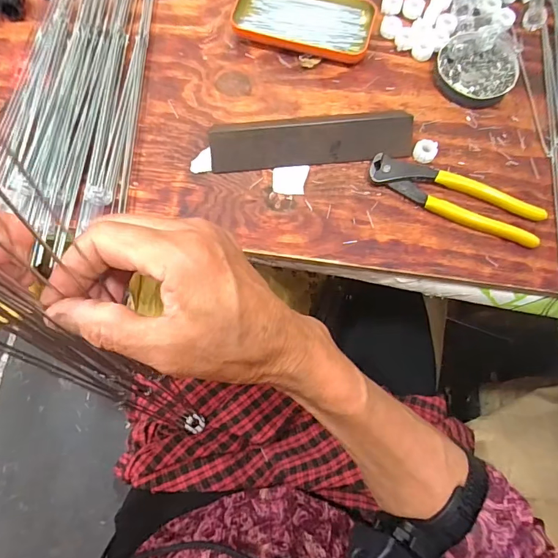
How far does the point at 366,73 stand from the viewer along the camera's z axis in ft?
1.482

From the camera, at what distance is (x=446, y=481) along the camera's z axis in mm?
256

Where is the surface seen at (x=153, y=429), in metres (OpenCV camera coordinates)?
(-0.149, 0.179, 0.508)

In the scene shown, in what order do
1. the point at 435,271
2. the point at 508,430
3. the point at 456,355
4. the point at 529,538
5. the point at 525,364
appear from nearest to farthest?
the point at 529,538, the point at 435,271, the point at 508,430, the point at 525,364, the point at 456,355

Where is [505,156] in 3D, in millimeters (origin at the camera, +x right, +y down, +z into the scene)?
(224, -121, 418)

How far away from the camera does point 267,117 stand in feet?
1.433

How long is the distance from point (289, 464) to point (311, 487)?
41 millimetres

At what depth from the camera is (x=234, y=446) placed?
48.9 cm

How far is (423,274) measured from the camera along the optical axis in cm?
39.1

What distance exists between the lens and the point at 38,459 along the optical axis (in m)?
1.045

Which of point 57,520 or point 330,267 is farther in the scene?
point 57,520

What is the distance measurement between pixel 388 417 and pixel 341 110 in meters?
0.317

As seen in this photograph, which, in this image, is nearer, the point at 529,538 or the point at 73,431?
the point at 529,538

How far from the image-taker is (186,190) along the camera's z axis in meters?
0.415

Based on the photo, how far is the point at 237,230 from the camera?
402 mm

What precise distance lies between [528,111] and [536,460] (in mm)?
640

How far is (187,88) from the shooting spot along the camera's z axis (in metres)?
0.449

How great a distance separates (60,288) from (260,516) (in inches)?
12.27

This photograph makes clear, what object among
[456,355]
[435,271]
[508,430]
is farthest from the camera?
[456,355]

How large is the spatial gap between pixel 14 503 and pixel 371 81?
46.33 inches

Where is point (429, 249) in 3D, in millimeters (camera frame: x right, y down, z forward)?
(140, -27, 394)

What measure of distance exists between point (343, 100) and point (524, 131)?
18.6 centimetres

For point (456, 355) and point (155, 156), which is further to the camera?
point (456, 355)
